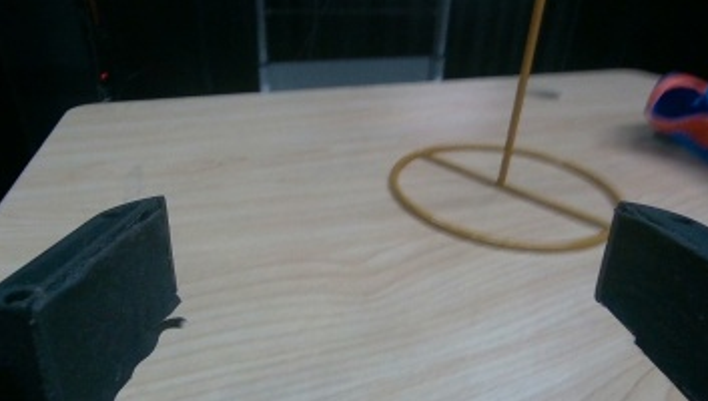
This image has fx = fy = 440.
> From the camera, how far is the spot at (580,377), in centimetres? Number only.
17.3
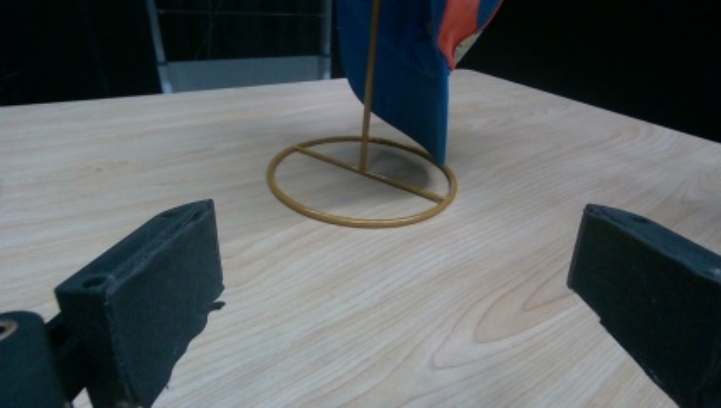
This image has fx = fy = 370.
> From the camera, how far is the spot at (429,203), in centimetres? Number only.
28.9
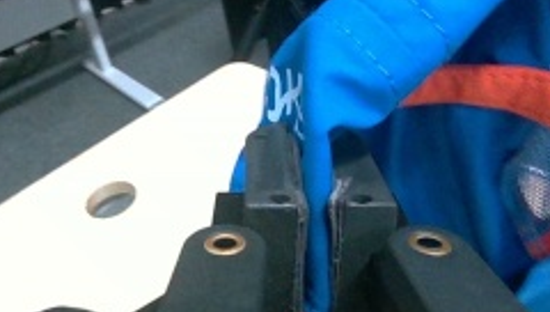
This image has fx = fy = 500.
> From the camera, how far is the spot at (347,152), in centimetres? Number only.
9.4
